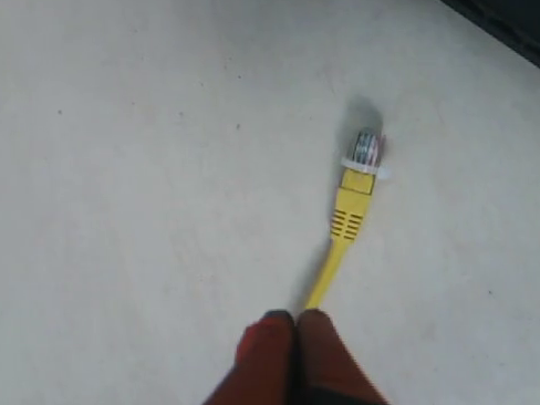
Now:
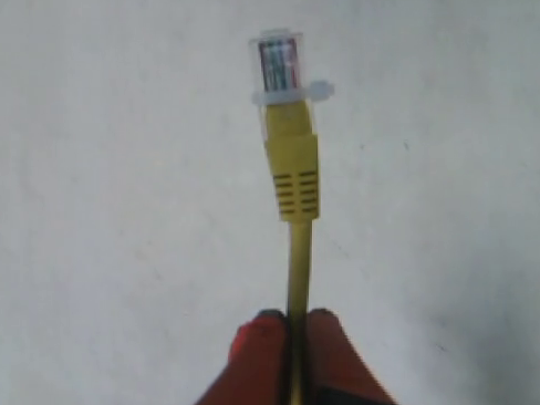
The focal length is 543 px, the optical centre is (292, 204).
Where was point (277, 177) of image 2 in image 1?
moved
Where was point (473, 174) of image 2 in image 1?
out of view
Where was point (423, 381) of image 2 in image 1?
out of view
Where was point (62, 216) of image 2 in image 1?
out of view
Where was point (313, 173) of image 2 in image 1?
moved
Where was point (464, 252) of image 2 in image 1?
out of view
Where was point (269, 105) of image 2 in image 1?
moved
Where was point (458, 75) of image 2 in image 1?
out of view
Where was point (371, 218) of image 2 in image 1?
out of view
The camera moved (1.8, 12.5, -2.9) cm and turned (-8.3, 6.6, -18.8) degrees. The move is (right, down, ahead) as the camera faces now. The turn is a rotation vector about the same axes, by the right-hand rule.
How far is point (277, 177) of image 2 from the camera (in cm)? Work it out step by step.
Same point in image 1: it moved, so can't triangulate
Depth by eye ≈ 11.2 cm
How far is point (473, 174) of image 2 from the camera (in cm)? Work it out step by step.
Same point in image 1: out of view, so can't triangulate
Depth by eye ≈ 22.2 cm
